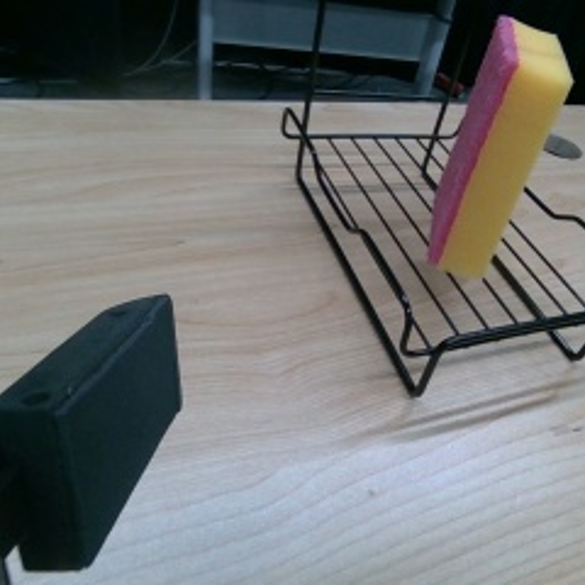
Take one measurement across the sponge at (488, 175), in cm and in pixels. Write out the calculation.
Real size ≈ 11.7 cm
Edges: (453, 271), (541, 33)
Size in the image = √((541 − 453)² + (271 − 33)²) = 254 px
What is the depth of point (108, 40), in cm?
138.6
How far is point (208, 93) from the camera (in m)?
1.57
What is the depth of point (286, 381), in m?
0.25
